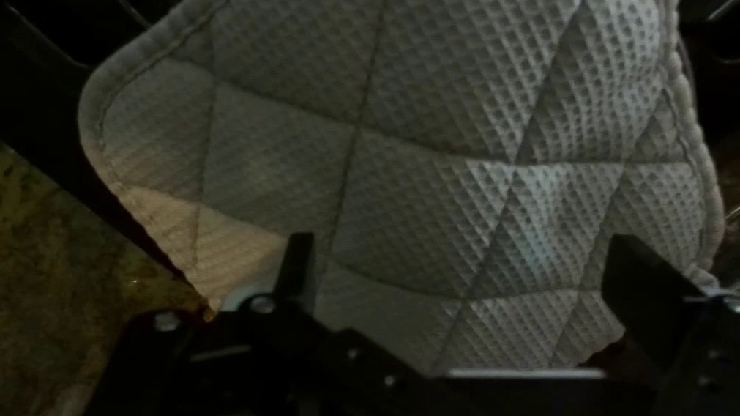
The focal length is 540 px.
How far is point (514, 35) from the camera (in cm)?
14.2
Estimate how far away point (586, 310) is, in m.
0.200
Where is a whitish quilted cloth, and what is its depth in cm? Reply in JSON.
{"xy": [402, 93], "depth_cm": 15.4}
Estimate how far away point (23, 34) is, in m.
0.250
